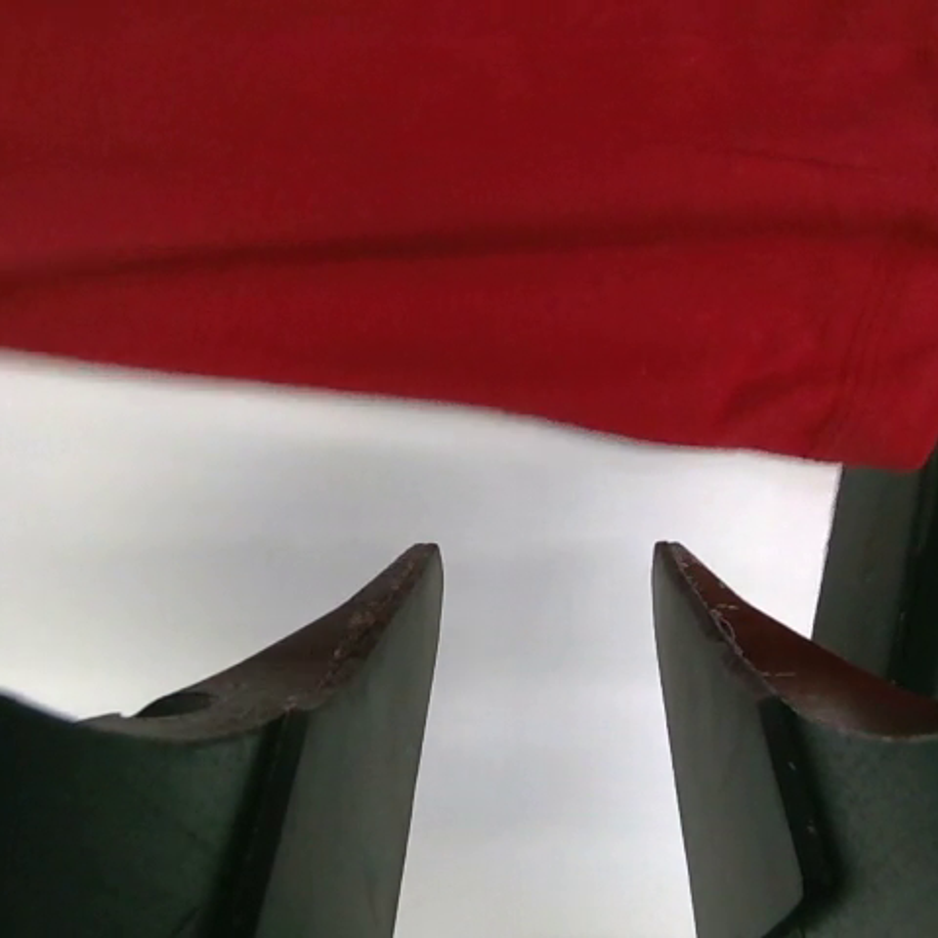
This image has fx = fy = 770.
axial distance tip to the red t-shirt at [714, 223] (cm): 8
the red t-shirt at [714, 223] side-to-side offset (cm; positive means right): 4
